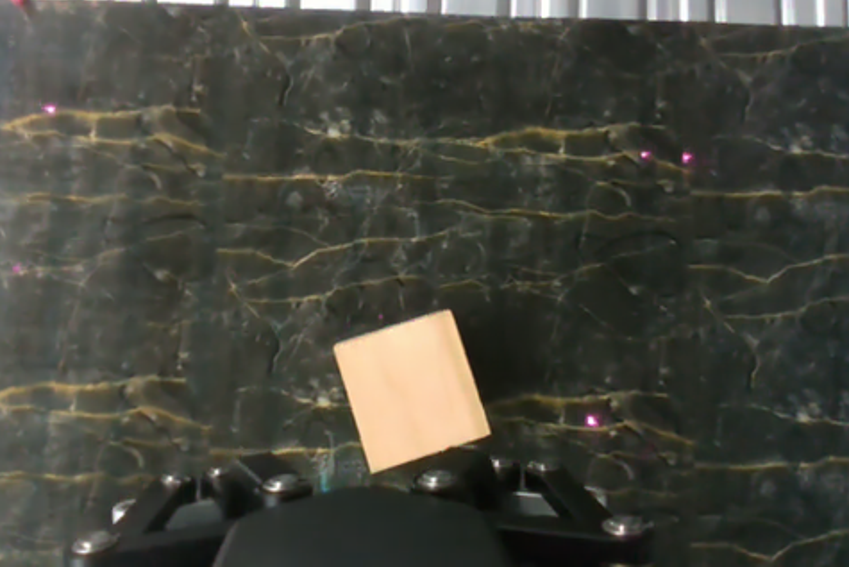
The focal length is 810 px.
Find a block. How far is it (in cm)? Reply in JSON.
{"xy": [403, 367], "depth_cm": 37.9}
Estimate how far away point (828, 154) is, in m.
0.461
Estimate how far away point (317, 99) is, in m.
0.454
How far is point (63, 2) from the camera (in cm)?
45.5
